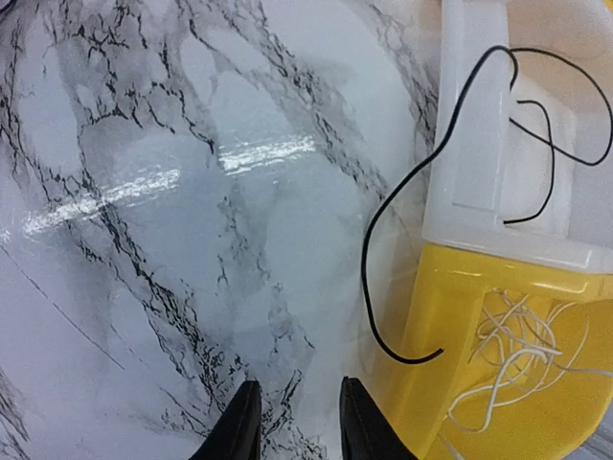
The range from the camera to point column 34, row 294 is 10.7 centimeters.
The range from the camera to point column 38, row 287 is 10.7 centimeters.
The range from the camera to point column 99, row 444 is 12.1 centimeters.
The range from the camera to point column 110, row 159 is 11.0 centimeters.
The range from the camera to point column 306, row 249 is 13.8 centimeters.
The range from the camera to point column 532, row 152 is 16.9 centimeters.
